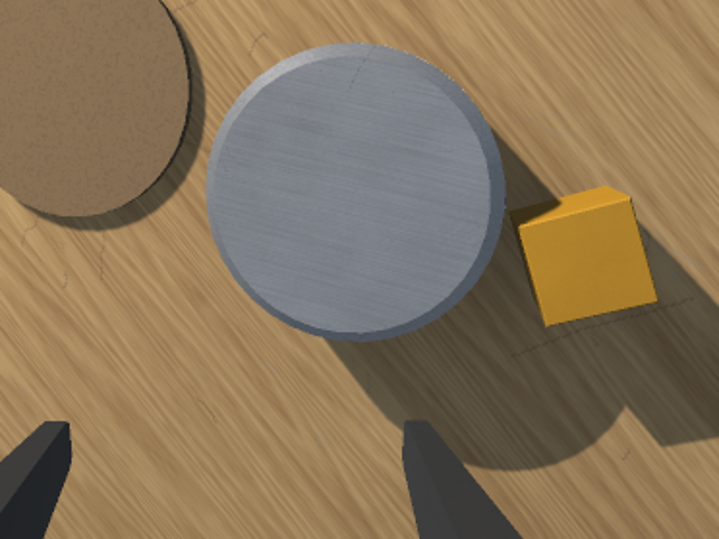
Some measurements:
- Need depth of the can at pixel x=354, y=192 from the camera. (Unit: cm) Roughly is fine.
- Around 18 cm.
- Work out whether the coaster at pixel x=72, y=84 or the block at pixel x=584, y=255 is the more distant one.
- I think the coaster.
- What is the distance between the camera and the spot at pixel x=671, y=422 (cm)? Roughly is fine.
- Estimated at 22 cm.
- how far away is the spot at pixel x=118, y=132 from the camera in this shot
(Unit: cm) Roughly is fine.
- About 22 cm.
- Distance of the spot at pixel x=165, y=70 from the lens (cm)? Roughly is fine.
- Approximately 21 cm.
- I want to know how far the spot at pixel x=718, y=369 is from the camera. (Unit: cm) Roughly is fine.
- The spot at pixel x=718, y=369 sits about 22 cm away.
